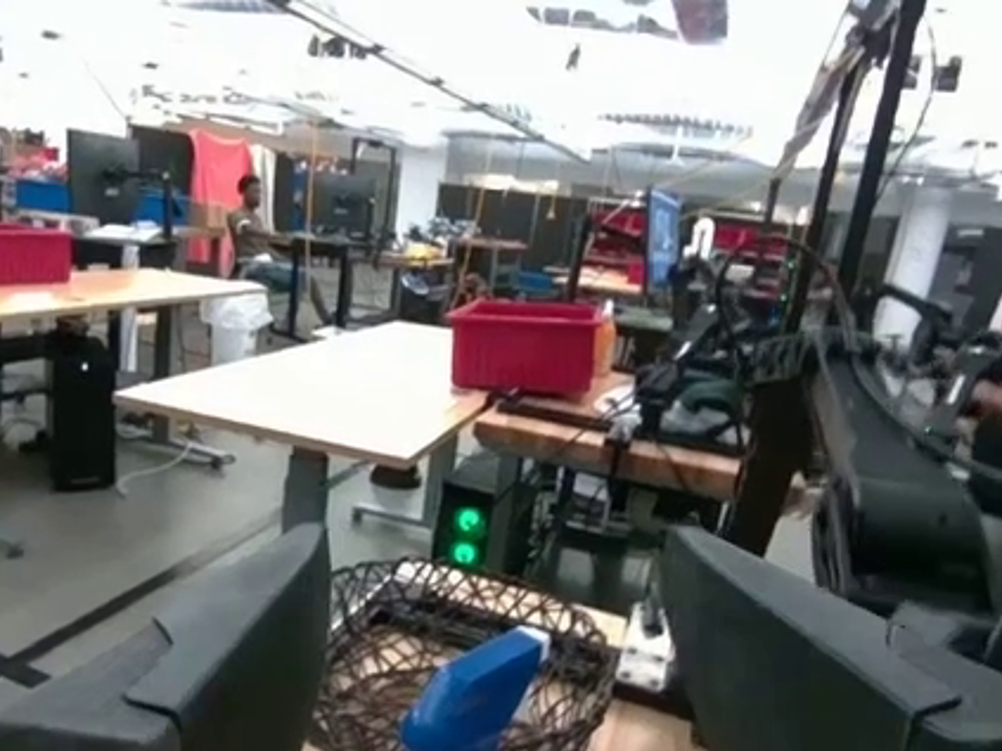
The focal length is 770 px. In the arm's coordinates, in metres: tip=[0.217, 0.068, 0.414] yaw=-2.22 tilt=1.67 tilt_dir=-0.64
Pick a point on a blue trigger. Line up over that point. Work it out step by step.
Blue trigger: pixel (467, 709)
Spot straight below the gripper: below the picture
Gap right in the picture ≈ 0.019 m
Gap up in the picture ≈ 0.213 m
Picture right, in the arm's axes = (cos(yaw), sin(yaw)) = (cos(-2.22), sin(-2.22)) = (-0.605, -0.797)
Picture up, in the arm's axes = (-sin(yaw), cos(yaw)) = (0.797, -0.605)
Move = gap right * picture right + gap up * picture up = 0.019 * (-0.605, -0.797) + 0.213 * (0.797, -0.605) = (0.158, -0.144) m
New position = tip + move = (0.217, 0.068) + (0.158, -0.144) = (0.375, -0.076) m
Length of the move = sqrt(0.158^2 + (-0.144)^2) = 0.214 m
Lined up before the move (within 0.02 m)? 0.214 >= 0.02, so no
